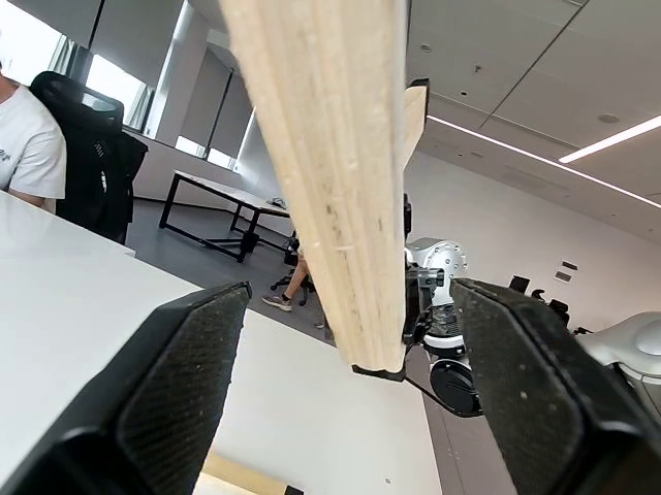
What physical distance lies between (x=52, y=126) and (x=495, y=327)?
1.271m

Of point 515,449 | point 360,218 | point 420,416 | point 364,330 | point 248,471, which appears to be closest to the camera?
point 515,449

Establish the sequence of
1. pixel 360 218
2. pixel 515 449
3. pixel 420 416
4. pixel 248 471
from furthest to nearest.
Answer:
pixel 420 416
pixel 248 471
pixel 360 218
pixel 515 449

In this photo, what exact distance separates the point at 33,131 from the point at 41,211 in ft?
0.924

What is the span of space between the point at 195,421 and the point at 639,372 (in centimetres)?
36.3

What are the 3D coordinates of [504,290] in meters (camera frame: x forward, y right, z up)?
(0.080, 0.042, -0.006)

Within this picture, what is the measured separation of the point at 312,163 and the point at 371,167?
1.7 cm

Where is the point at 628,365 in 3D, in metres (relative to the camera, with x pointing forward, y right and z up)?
(0.280, 0.259, -0.088)

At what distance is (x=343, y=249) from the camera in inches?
4.35

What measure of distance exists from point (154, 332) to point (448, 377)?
0.321 m

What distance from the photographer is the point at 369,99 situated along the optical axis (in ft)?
0.262

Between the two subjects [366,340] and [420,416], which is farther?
[420,416]

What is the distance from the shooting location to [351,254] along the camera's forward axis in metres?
0.112

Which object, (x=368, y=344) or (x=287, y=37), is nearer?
(x=287, y=37)

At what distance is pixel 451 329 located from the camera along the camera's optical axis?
31.2 cm

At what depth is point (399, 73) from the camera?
79 millimetres

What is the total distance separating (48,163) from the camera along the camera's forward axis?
89.9cm

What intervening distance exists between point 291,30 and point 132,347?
0.077 metres

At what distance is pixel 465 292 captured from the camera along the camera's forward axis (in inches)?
3.55

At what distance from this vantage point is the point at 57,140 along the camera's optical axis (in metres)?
0.906

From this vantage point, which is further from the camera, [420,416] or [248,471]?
[420,416]

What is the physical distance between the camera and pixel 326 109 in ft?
0.268

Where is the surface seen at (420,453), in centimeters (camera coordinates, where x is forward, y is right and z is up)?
(50.1, 12.7, -29.5)
